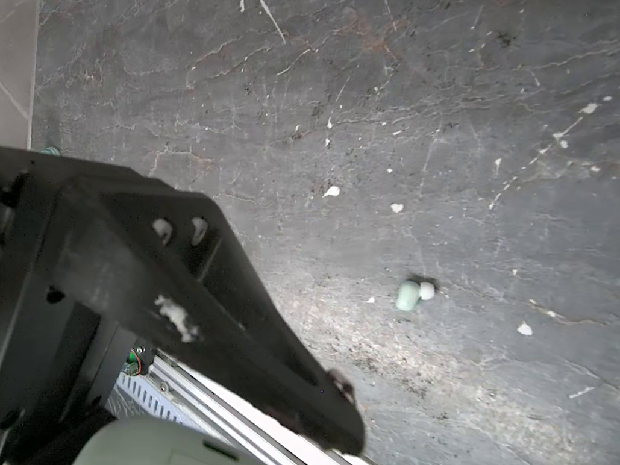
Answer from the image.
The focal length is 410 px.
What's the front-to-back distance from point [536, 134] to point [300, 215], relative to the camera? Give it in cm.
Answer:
Around 6.3 cm.
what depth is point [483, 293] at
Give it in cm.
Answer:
Around 33.2 cm.
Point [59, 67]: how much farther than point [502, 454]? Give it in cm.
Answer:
Around 16.9 cm.
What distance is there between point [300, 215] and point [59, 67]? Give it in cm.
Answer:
Around 40.2 cm.
